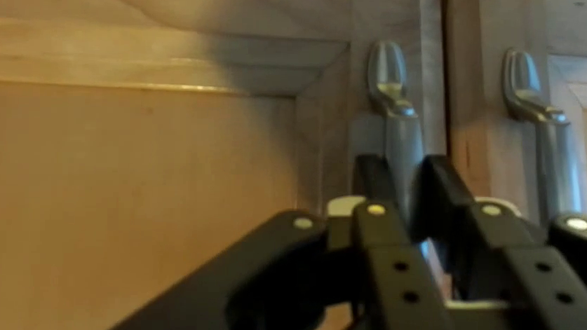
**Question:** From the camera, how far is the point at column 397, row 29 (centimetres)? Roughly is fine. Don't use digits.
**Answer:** twenty centimetres

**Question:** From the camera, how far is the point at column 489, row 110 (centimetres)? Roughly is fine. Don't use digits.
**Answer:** nineteen centimetres

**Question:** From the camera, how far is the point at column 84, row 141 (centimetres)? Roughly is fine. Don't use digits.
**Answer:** nineteen centimetres

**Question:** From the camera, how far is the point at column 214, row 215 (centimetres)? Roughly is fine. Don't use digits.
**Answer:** nineteen centimetres

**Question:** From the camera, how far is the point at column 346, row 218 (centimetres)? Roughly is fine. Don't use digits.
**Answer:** thirteen centimetres

